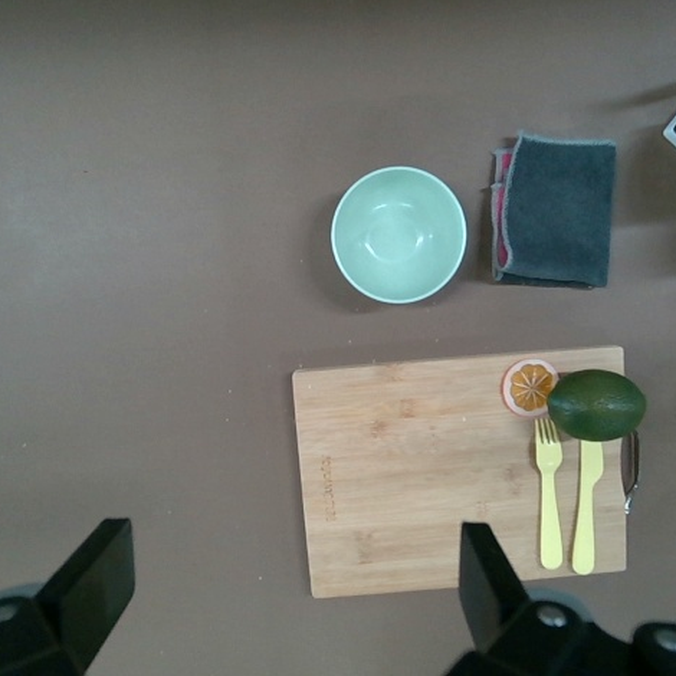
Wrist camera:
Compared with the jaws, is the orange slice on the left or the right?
Right
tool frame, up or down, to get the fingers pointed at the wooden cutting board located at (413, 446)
Down
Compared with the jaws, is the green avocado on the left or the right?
Right
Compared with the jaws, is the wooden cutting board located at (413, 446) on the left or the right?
Right
